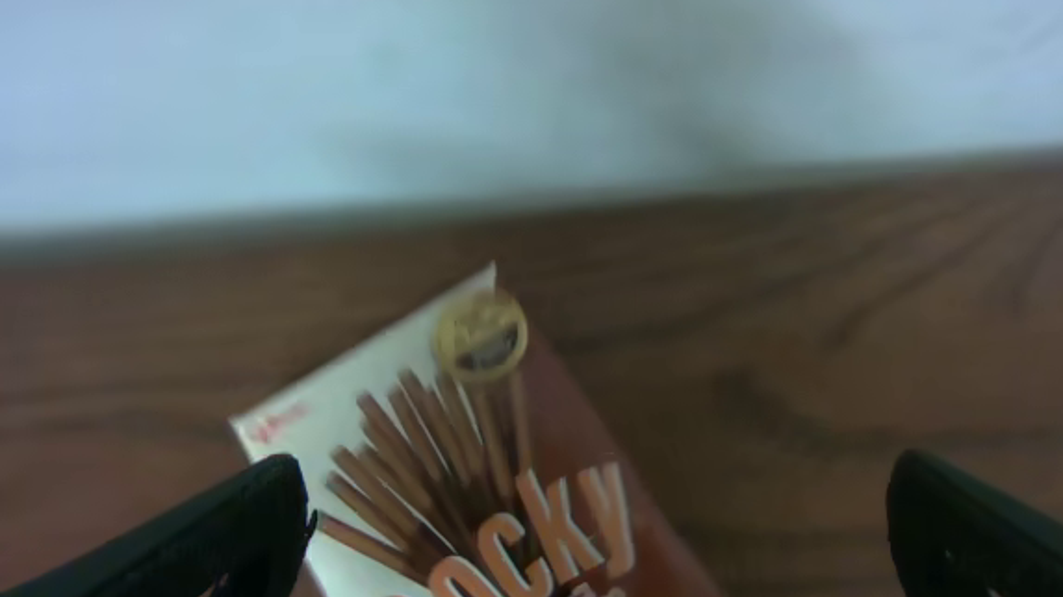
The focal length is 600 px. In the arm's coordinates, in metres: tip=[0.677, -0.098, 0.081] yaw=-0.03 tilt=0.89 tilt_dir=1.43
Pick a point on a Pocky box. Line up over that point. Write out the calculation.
Pocky box: at (501, 507)
Spot straight below the gripper: (558, 523)
Offset right in the image ≈ -0.014 m
Offset up in the image ≈ 0.004 m
Image right, in the arm's axes = (cos(yaw), sin(yaw)) = (cos(-0.03), sin(-0.03)) = (1.000, -0.030)
Image up, in the arm's axes = (-sin(yaw), cos(yaw)) = (0.030, 1.000)
Move = offset right × image right + offset up × image up = -0.014 × (1.000, -0.030) + 0.004 × (0.030, 1.000) = (-0.014, 0.004) m
Goal = tip + move = (0.677, -0.098) + (-0.014, 0.004) = (0.663, -0.094) m
Distance to move = √((-0.014)² + 0.004²) = 0.015 m
Lined up to begin with (within 0.02 m)? 0.015 < 0.02, so yes
